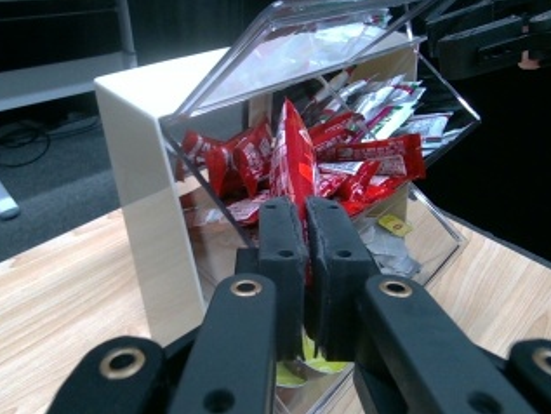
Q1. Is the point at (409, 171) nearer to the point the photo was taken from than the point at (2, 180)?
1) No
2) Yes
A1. 2

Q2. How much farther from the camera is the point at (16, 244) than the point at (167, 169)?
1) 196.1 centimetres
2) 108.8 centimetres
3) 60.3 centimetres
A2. 2

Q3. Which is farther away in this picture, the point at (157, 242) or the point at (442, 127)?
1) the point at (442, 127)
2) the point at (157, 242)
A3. 1

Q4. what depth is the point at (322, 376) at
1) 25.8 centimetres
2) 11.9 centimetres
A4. 1

